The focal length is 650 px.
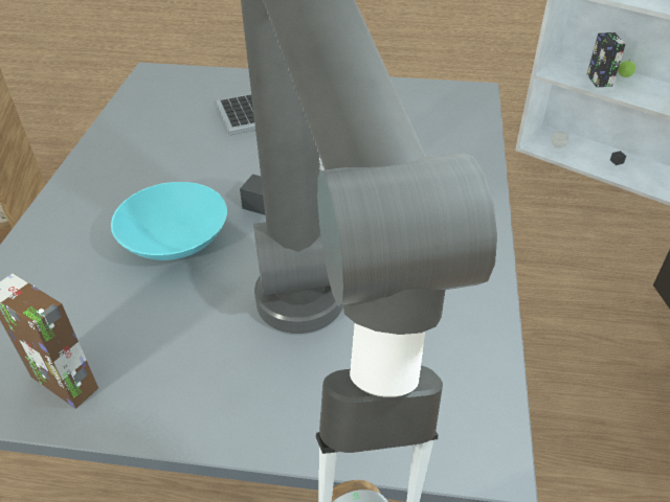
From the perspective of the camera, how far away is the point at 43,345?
78.1cm

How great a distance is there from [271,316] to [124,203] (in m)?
0.359

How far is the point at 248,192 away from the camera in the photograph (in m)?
1.141

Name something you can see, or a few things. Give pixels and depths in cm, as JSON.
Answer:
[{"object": "bowl", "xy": [169, 220], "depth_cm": 114.7}, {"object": "box", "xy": [45, 340], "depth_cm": 77.6}]

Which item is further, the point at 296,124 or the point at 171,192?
the point at 171,192

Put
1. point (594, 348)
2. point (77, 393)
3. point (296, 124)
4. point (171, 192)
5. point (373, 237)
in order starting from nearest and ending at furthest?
point (373, 237) → point (296, 124) → point (77, 393) → point (171, 192) → point (594, 348)

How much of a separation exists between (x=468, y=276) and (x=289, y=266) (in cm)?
44.1

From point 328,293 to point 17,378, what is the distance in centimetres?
45.1

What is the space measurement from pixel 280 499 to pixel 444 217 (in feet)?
4.205

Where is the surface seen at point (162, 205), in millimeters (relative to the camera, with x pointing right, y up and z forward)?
(-304, 80, 1153)

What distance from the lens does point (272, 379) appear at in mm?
902

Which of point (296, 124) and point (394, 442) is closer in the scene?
point (394, 442)

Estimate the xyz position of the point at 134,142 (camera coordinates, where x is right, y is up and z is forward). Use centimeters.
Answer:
(-41.1, 22.2, 133.6)

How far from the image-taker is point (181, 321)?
981 millimetres

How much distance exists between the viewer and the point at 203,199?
3.764ft

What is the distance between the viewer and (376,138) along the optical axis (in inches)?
19.32

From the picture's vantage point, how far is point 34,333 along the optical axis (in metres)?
0.772

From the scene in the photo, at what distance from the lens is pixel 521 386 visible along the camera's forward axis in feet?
2.917
